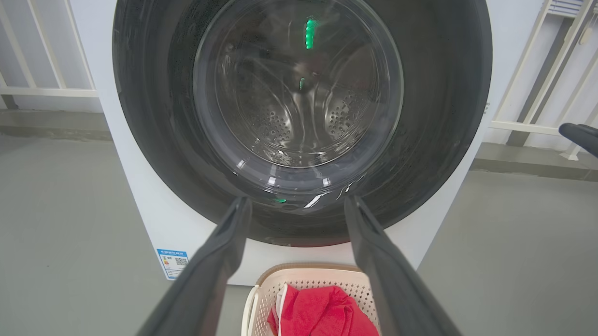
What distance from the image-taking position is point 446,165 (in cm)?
34.7

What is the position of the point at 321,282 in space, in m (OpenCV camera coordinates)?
(0.055, 0.267, 0.530)

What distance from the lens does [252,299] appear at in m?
0.422

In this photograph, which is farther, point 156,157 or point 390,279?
point 156,157

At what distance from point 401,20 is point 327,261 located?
463 mm

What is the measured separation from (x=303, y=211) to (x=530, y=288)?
782mm

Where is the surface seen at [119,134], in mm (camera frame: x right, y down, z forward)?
(-302, -56, 394)

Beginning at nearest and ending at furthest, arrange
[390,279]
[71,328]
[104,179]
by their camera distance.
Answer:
[390,279], [71,328], [104,179]

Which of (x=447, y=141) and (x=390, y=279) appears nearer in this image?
(x=390, y=279)

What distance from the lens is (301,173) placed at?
46.1cm

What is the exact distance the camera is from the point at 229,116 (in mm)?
417

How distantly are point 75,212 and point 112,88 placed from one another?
772 mm

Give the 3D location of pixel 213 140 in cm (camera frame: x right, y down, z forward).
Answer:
(-14.8, -4.7, 41.5)

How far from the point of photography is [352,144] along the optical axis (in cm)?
42.3

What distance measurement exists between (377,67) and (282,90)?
0.481ft

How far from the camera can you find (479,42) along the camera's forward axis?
0.274 meters

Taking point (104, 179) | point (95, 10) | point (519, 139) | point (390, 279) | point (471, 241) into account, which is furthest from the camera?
point (519, 139)

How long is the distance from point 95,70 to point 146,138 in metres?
0.121

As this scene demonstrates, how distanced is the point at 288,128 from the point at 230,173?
13.0 centimetres

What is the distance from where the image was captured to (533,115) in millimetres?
1332

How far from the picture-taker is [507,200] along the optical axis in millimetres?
1067

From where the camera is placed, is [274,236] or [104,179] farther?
[104,179]

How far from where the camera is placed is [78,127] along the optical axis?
4.161ft
